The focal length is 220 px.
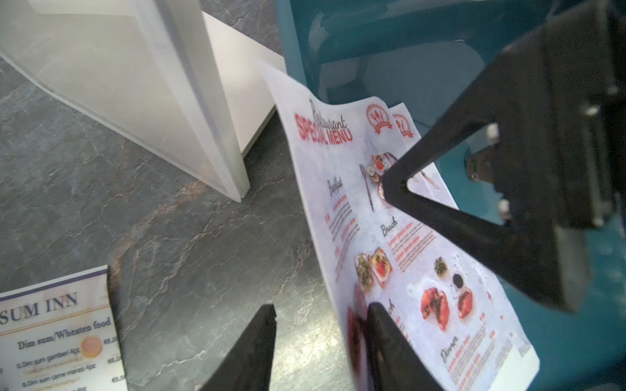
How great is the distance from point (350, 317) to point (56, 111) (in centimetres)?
24.6

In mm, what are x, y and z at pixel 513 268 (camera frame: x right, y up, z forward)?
(56, -20, 62)

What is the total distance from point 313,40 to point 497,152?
0.17 metres

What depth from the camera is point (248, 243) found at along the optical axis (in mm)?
164

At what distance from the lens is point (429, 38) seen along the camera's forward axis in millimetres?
186

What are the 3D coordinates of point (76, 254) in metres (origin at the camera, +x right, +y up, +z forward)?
(-0.171, -0.041, 0.156)

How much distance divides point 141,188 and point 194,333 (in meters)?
0.11

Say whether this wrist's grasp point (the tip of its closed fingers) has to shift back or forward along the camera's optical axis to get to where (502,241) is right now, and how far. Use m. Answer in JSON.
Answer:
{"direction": "back", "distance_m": 0.031}

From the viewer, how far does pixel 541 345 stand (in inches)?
6.57

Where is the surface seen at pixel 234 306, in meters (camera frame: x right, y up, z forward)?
(-0.058, -0.077, 0.159)

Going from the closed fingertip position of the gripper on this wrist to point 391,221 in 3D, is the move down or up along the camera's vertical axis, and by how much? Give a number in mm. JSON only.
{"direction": "up", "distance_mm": 32}

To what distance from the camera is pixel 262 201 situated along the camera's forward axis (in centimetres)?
16.7

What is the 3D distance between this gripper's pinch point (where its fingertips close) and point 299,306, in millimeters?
73

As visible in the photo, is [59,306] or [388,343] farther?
[59,306]

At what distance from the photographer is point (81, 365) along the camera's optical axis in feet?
0.49

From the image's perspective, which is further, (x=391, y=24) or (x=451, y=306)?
(x=391, y=24)

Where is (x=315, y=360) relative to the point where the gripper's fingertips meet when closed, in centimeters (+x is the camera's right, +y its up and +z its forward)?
(0.0, -6.3, 6.3)

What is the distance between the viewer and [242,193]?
0.15 m

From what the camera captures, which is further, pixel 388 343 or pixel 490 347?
pixel 490 347

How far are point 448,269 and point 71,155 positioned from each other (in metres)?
0.29

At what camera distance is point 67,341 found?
15.0 cm

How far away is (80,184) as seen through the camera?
0.16m

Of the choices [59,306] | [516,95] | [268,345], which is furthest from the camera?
[59,306]

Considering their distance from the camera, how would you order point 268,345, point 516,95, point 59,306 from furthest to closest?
1. point 59,306
2. point 268,345
3. point 516,95

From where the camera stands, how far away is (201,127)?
8.0 centimetres

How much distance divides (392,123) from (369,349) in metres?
0.14

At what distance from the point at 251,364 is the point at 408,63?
0.700 feet
